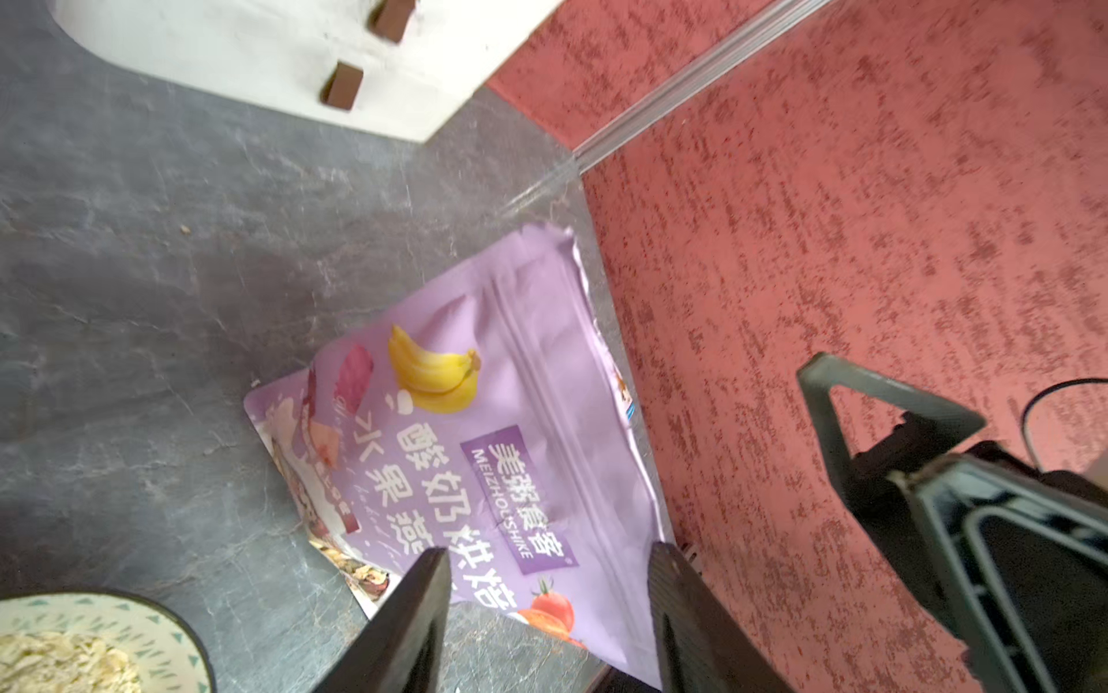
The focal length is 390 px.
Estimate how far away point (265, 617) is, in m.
0.21
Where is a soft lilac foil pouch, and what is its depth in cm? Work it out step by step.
Location: (502, 472)
Edges: (400, 303), (569, 641)
Apparent size = √((569 − 400)² + (641 − 303)²) = 378 px
Real size ≈ 14.0 cm
Depth = focal length × real size ÷ apparent size = 390 × 14.0 ÷ 378 = 14.4 cm
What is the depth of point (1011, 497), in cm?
11.1
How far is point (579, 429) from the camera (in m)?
0.12
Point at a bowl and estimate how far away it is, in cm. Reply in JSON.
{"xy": [128, 622], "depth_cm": 14.6}
